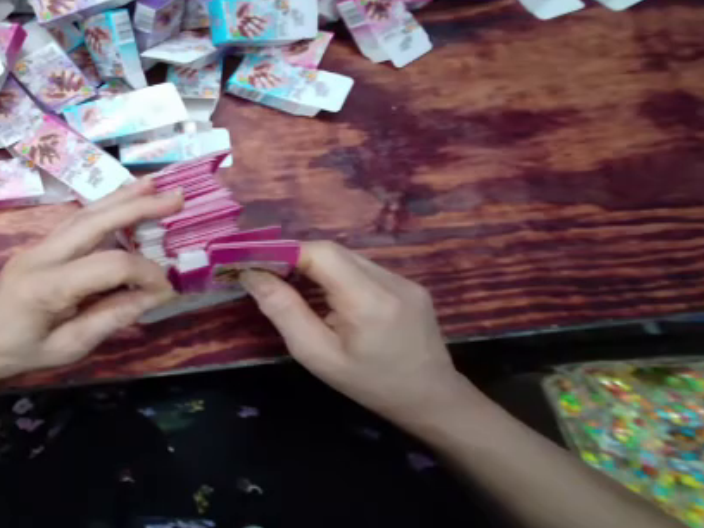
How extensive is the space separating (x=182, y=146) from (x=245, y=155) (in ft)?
0.168

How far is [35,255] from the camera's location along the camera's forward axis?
0.230 meters

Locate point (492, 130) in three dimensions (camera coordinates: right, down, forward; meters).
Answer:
(0.097, -0.132, 0.480)

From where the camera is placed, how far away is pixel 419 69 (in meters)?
0.472

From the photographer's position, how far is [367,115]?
0.448 metres

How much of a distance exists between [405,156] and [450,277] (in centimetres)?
11.6

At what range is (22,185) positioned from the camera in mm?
327

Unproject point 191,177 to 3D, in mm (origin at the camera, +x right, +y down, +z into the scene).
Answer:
(-74, -56, 279)

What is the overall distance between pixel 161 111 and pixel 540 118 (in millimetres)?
284

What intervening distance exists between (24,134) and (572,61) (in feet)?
1.402

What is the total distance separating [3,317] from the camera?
0.217 meters

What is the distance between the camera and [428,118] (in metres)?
0.464

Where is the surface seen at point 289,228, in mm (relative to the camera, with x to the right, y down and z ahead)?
(-38, -31, 411)

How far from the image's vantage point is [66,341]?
23.7cm

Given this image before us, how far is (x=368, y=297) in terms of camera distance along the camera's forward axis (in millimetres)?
289

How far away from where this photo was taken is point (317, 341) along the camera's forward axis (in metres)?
0.306
